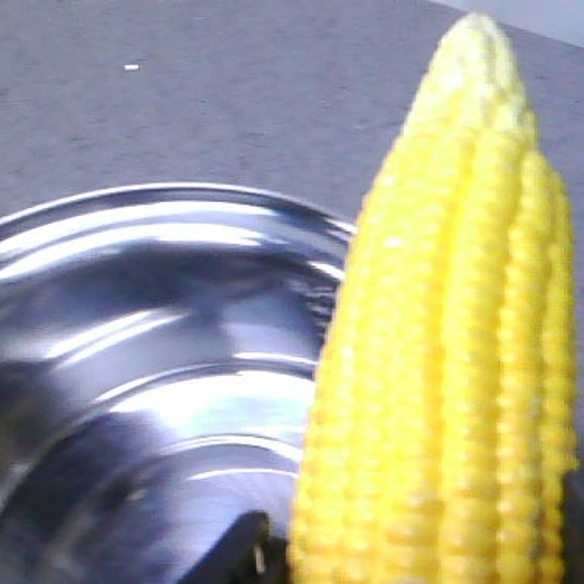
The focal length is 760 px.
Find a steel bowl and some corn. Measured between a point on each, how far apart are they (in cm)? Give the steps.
Steel bowl: pixel (117, 342), depth ≈ 29.5 cm
Corn: pixel (424, 552), depth ≈ 9.2 cm
Difference in the image plane ≈ 11.6 cm
Depth difference = 29.5 - 9.2 = 20.3 cm
Total distance = √(difference in the image plane² + depth difference²) = √(11.6² + 20.3²) = 23.4 cm
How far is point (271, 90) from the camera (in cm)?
52.5
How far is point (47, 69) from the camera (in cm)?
55.8
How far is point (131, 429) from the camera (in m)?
0.31
